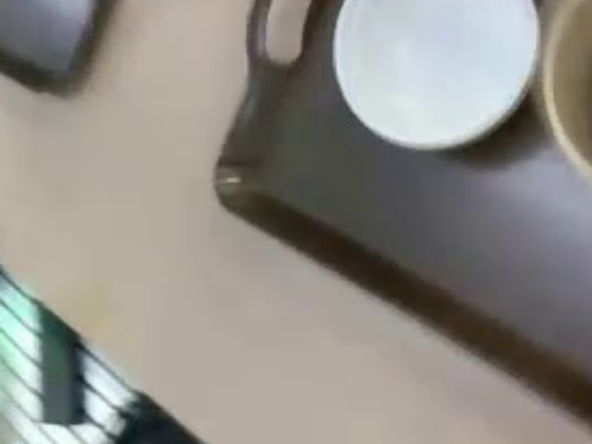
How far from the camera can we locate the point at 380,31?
435mm

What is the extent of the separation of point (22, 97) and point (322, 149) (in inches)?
12.40

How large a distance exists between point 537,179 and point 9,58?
48.0cm

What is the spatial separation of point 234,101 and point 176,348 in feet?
0.59

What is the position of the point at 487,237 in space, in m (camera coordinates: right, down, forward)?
(0.109, 0.008, 0.431)

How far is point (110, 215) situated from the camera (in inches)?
23.24

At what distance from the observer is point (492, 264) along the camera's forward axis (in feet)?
1.40

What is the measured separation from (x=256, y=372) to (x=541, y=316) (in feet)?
0.64

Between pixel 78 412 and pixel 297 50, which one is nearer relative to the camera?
pixel 297 50

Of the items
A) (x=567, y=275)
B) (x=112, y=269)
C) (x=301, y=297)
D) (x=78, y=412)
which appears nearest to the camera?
(x=567, y=275)

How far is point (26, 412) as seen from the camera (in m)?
0.83

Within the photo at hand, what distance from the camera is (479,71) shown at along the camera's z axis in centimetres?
41.9

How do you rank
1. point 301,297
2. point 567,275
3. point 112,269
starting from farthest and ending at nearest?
point 112,269 > point 301,297 > point 567,275

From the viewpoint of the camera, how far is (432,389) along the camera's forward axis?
44.5 centimetres

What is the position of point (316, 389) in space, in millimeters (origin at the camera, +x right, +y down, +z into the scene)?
(14, 105, 485)

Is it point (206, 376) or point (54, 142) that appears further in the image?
point (54, 142)

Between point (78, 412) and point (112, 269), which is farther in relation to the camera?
point (78, 412)

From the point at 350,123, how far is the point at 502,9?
12.6 cm

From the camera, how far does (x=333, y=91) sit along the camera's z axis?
1.608 ft

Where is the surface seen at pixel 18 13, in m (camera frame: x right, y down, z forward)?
(-0.250, -0.195, 0.667)

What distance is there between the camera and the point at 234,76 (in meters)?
0.54

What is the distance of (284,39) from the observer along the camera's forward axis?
500 millimetres

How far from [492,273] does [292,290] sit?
0.439 ft
